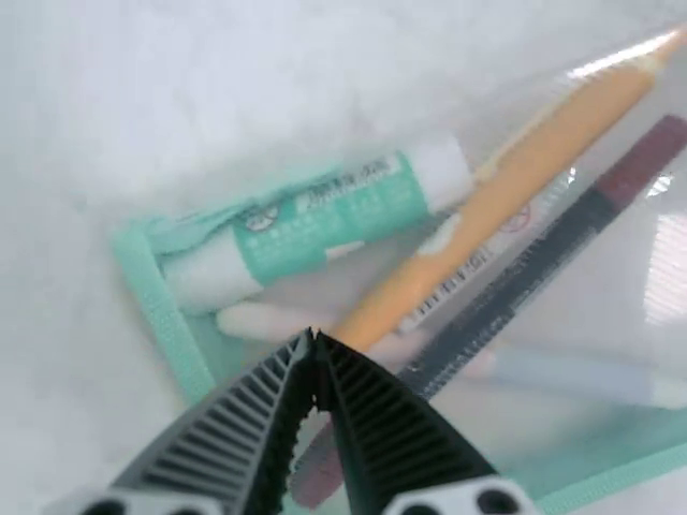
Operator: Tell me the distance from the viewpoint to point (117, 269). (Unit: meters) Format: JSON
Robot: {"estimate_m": 0.151}
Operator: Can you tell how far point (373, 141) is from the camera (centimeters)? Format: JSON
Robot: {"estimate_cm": 14.9}
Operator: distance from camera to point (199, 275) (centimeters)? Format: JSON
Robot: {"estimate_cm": 14.7}
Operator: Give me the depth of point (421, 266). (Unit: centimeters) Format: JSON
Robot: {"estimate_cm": 15.1}
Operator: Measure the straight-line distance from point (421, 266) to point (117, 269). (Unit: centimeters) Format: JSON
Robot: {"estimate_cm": 9.5}
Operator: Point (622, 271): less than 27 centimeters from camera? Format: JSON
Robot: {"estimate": true}
